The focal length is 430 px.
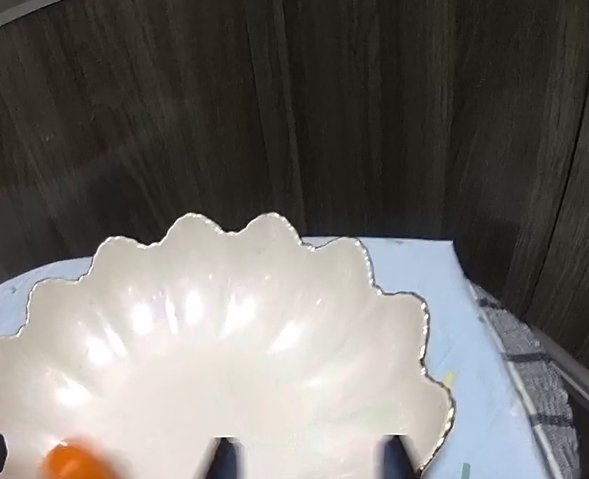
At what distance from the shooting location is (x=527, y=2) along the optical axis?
23.0 centimetres

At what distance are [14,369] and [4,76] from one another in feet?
1.034

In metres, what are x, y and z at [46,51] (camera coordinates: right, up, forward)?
(-0.259, 0.216, 0.375)

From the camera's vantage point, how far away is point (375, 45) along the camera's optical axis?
1.260 ft

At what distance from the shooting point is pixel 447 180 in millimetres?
376

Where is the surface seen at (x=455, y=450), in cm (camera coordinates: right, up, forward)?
(9.2, -11.6, 21.0)

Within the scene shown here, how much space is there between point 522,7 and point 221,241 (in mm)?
272

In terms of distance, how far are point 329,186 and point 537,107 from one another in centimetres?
33.6

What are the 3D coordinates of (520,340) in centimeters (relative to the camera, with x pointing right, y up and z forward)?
(16.3, -6.6, 27.3)

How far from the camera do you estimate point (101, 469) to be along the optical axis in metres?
0.198

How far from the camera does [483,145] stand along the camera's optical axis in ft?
1.057

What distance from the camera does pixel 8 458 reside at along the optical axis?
19.9cm

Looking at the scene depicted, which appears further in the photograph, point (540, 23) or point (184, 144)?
point (184, 144)

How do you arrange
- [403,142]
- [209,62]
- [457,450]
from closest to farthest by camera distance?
[457,450]
[403,142]
[209,62]

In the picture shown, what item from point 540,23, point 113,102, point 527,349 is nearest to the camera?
point 540,23

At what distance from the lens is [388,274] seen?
0.336 m

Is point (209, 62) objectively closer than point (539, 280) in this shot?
No

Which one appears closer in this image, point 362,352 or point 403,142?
point 362,352

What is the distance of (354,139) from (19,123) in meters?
0.376

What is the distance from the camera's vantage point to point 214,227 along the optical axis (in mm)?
306

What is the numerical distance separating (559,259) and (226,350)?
26.1cm

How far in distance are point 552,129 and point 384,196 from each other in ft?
0.765

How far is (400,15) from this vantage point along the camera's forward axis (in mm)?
339
